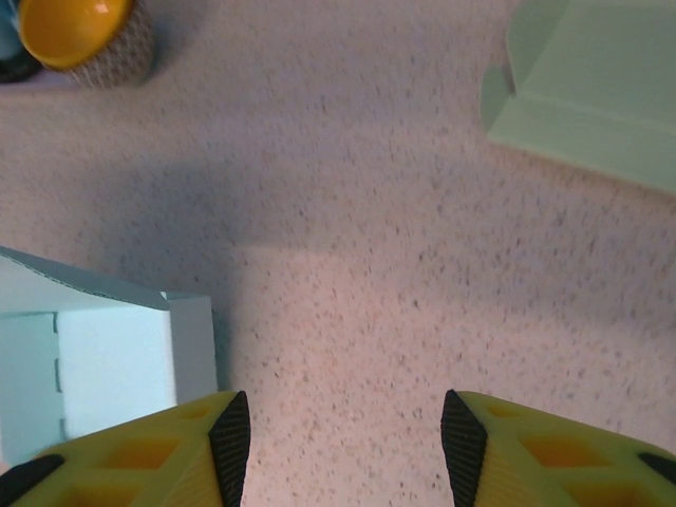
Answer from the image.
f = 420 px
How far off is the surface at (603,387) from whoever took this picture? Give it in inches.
About 8.7 in.
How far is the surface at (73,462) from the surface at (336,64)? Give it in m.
My estimate is 0.354 m.
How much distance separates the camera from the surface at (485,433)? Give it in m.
I'd say 0.069 m.
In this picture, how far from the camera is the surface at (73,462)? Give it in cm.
6.2 cm.
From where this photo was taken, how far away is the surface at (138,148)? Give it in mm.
It's about 396 mm away.
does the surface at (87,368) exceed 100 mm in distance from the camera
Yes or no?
Yes.
